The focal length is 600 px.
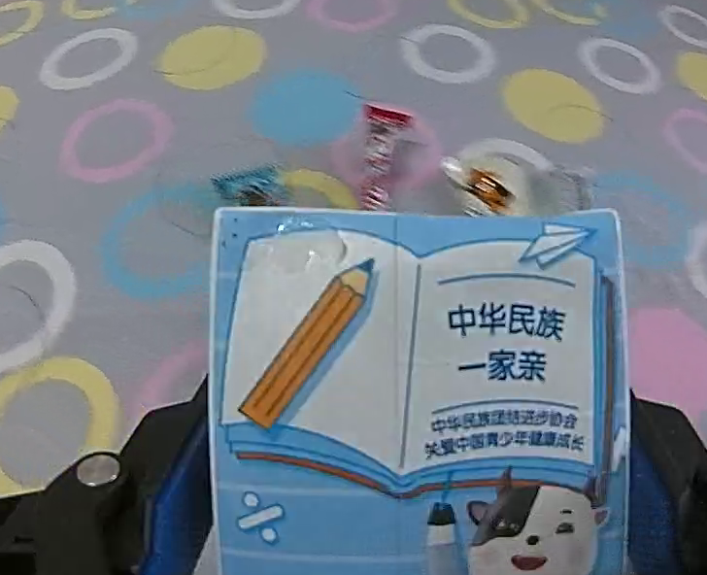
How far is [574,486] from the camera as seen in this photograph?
0.079m

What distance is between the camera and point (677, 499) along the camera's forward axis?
0.232 ft

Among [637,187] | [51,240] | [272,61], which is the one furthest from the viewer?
[272,61]

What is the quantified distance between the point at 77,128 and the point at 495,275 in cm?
51.0

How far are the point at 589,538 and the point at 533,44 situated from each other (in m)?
0.658

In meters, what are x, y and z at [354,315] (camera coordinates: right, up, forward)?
(0.000, -0.004, 0.083)

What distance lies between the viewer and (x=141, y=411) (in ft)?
1.186

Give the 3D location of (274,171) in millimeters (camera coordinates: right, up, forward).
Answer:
(-63, 89, 458)

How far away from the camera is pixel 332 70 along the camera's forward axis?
565mm

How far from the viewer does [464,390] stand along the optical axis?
0.081 meters

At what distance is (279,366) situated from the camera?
83 mm

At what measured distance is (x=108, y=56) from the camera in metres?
0.551

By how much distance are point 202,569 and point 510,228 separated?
31.5 cm

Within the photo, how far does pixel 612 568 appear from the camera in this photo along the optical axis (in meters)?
0.077

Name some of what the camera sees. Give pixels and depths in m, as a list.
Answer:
- light blue carton (417, 452): 0.080 m

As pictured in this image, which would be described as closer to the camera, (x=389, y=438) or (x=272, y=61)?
(x=389, y=438)

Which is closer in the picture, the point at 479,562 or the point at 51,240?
the point at 479,562

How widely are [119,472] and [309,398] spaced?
0.030 meters
